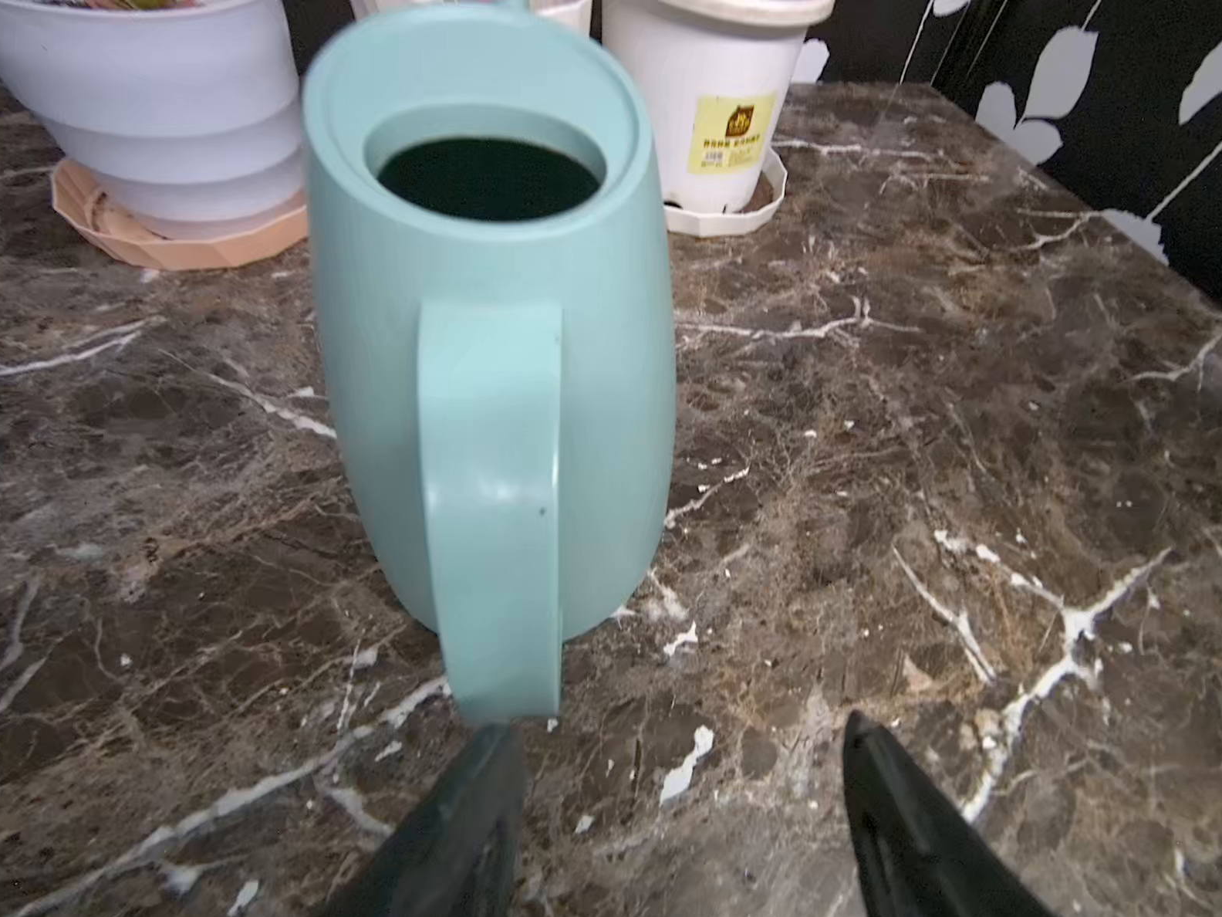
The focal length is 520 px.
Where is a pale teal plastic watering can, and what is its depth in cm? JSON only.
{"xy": [497, 333], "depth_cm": 10.9}
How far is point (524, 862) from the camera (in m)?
0.18
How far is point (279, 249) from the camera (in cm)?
31.7
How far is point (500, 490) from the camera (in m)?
0.10
